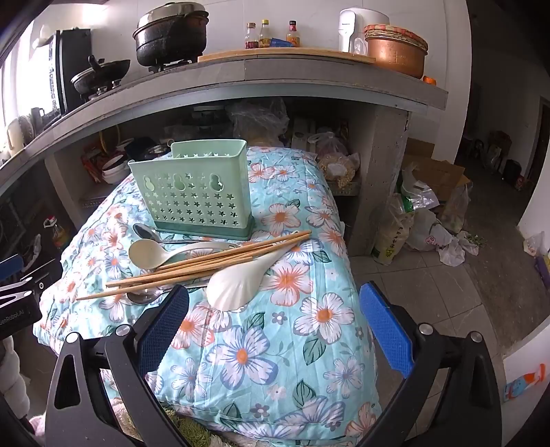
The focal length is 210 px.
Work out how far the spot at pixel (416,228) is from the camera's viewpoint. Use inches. 33.3 in
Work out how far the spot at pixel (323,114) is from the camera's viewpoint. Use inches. 35.2 in
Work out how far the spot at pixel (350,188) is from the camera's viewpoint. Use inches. 27.9 in
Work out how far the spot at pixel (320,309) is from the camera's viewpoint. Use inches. 9.2 in
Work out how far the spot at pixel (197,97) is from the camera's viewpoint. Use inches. 18.5 in
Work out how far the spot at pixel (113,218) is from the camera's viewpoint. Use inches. 13.8 in
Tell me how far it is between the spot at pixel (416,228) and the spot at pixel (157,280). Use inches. 40.8 in
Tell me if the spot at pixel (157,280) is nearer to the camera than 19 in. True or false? true
